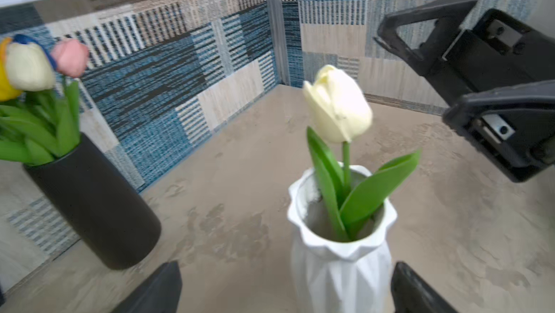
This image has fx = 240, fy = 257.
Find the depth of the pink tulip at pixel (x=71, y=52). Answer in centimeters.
Roughly 29.6 cm.

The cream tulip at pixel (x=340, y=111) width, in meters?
I'd estimate 0.032 m.

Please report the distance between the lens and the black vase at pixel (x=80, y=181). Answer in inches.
I'd say 12.4 in.

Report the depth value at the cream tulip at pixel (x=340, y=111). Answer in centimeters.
It's 13.1 cm away.

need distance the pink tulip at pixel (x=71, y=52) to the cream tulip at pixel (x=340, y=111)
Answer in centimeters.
Roughly 34.5 cm in a straight line.

